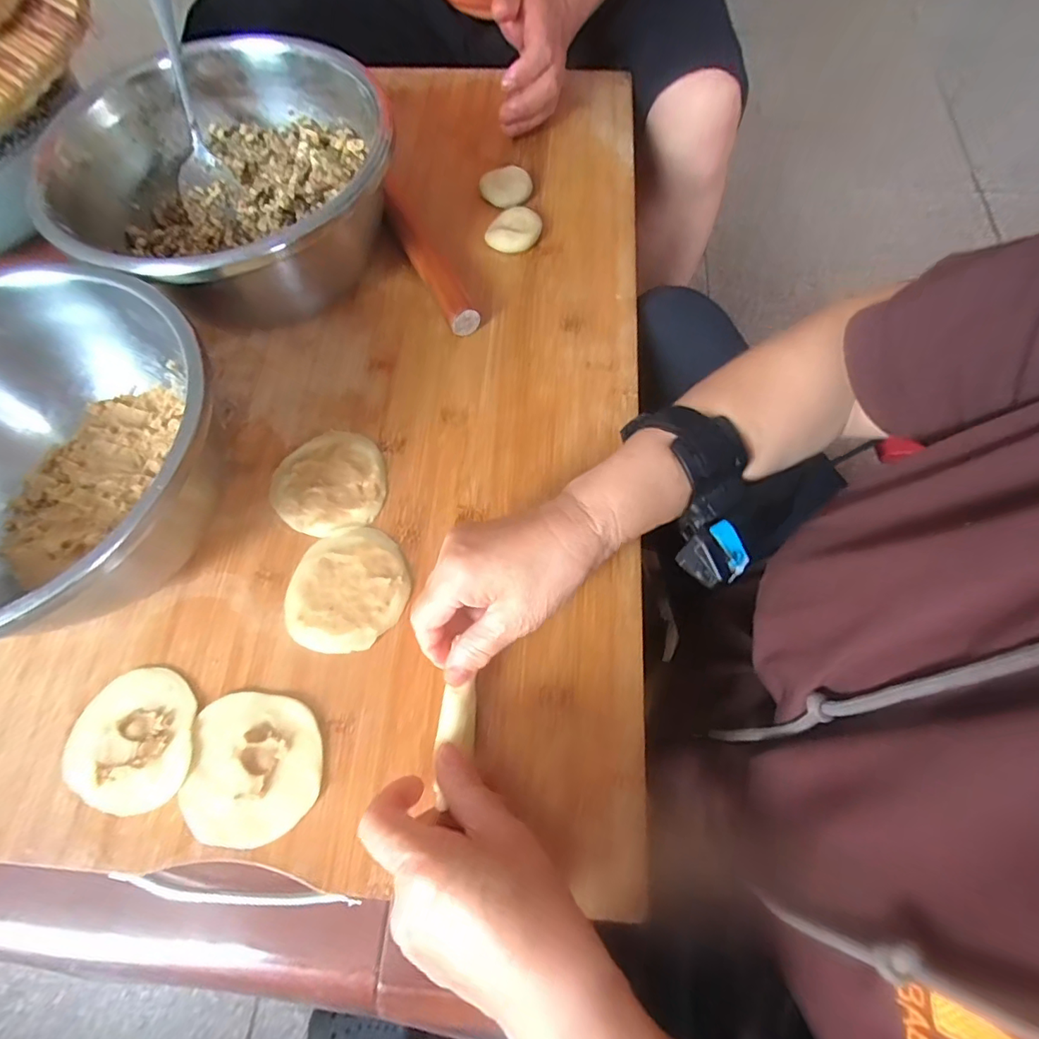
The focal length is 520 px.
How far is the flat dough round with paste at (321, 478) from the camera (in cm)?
36.6
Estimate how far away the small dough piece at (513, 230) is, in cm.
44.9
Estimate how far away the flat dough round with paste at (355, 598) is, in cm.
33.5
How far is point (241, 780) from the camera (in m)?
0.29
